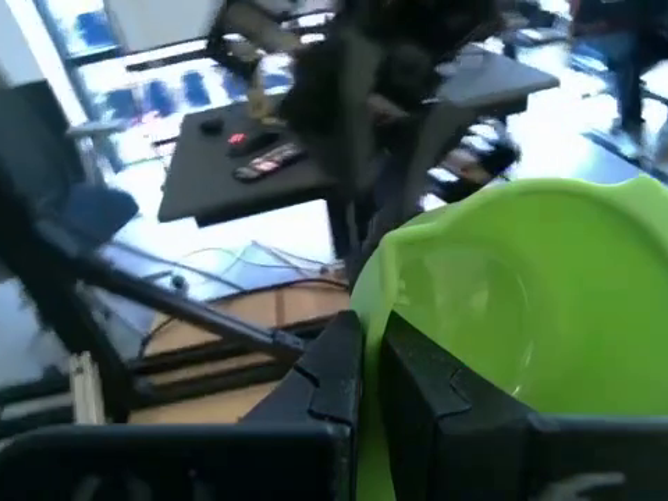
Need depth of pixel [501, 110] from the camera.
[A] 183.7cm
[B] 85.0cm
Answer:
B
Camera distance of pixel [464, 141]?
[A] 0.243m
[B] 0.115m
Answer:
A
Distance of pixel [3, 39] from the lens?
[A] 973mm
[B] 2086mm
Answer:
B
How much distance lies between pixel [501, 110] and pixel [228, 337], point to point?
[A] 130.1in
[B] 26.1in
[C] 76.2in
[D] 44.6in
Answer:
B
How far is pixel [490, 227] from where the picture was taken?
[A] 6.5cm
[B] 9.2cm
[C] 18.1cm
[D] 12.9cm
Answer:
D
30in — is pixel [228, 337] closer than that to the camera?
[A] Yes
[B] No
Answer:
A
